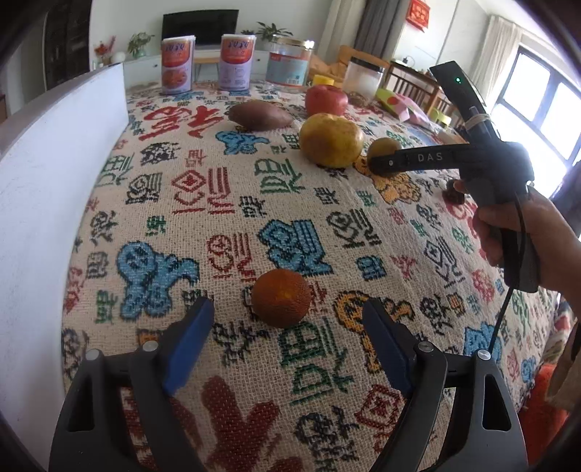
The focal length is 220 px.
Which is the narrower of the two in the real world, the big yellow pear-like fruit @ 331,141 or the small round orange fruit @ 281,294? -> The small round orange fruit.
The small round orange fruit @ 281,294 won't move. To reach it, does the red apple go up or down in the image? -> Down.
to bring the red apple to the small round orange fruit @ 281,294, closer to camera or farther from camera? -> Closer.
